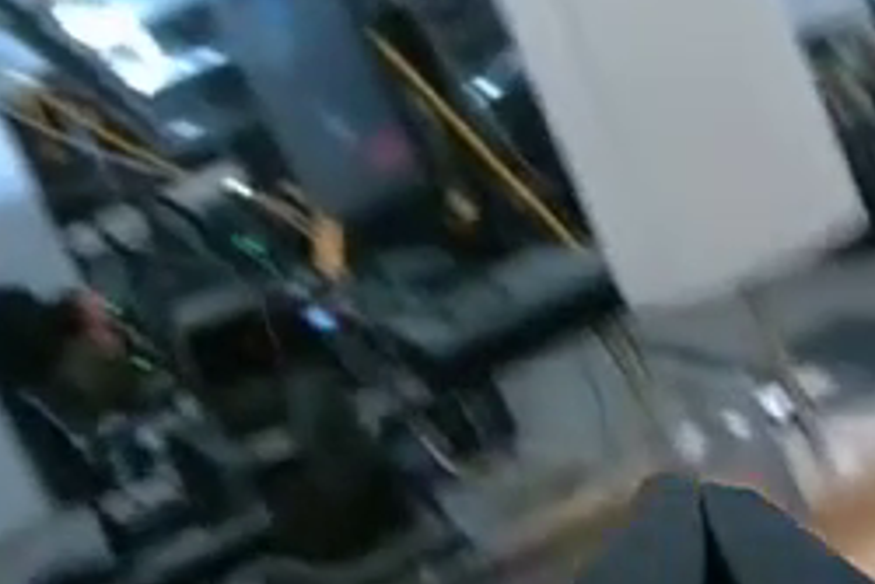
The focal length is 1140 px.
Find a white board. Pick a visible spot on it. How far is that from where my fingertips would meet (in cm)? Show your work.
Where the fingertips would meet: at (707, 517), depth ~ 10.9 cm
White board: at (687, 40), depth ~ 61.7 cm
Ahead = object depth - fingertip depth = 61.7 - 10.9 = 50.8 cm
Right of the fingertips ~ 3.9 cm
Down from the fingertips ~ -17.3 cm
Total distance = sqrt(ahead**2 + right**2 + down**2) = sqrt(50.8**2 + 3.9**2 + (-17.3)**2) = 53.8 cm
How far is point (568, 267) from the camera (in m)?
1.22
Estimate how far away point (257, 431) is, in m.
0.61
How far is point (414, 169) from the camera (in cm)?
113.9
